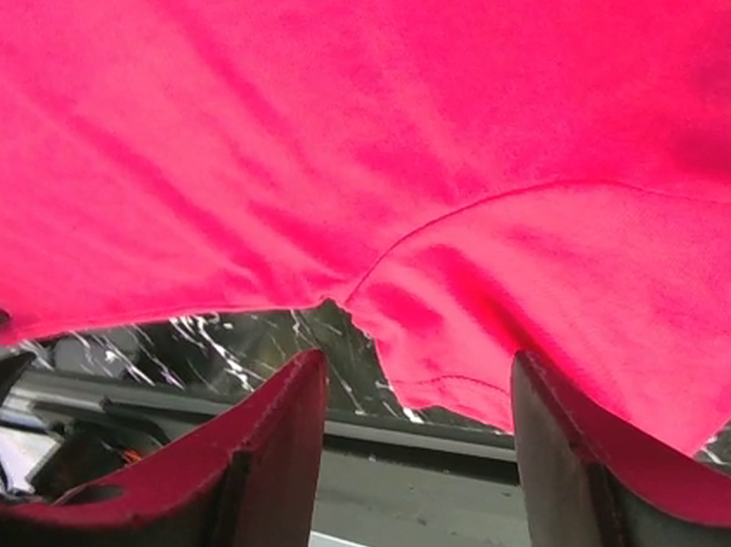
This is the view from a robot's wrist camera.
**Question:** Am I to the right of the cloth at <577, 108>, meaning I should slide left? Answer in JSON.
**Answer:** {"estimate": false}

